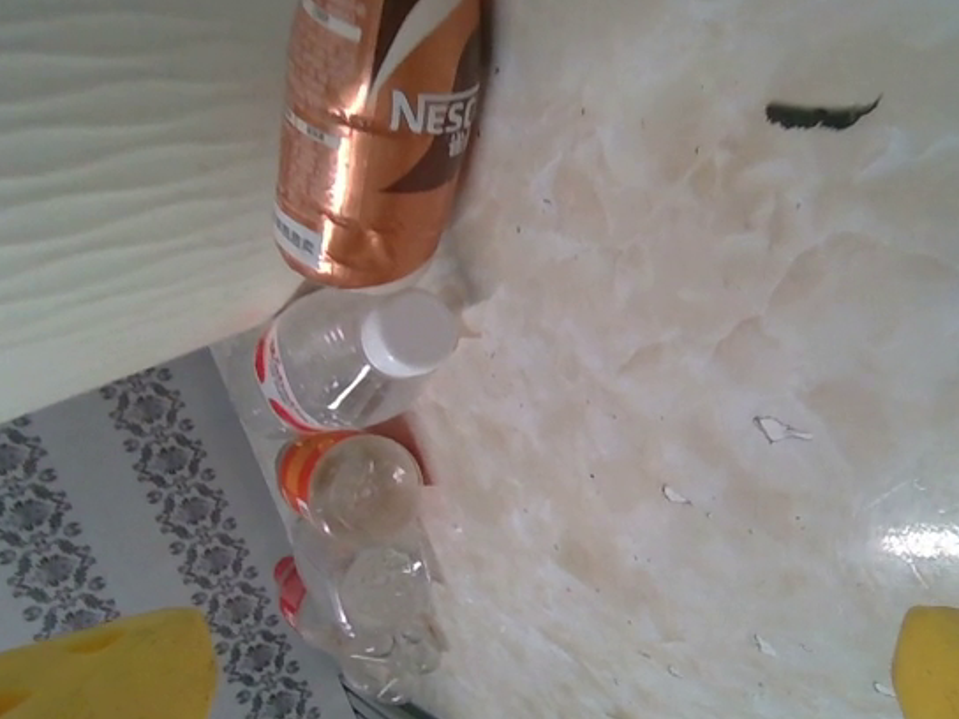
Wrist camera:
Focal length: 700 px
In this shot, the vertical image direction of the brown bottle with respect to the small white scrap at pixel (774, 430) is up.
If the brown bottle were picked up and set down at the small white scrap, it would have traveled across the image to the right.
